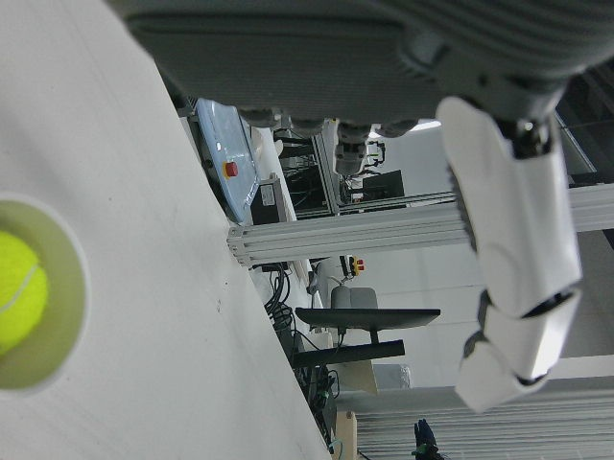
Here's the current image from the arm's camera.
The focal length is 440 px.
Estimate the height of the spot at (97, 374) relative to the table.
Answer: It's 0.0 in up.
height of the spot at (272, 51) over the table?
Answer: It's 9.5 in up.
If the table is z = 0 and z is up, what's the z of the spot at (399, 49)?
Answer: Its height is 10.4 in.
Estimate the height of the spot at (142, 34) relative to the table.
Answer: It's 8.6 in up.
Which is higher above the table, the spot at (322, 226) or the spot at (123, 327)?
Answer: The spot at (322, 226) is higher.
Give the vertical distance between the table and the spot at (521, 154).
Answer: It's 11.2 in up.
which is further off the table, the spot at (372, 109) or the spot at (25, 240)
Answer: The spot at (372, 109) is higher.
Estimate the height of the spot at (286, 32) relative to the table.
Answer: It's 9.7 in up.
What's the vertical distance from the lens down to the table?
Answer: The camera is at 10.3 in.
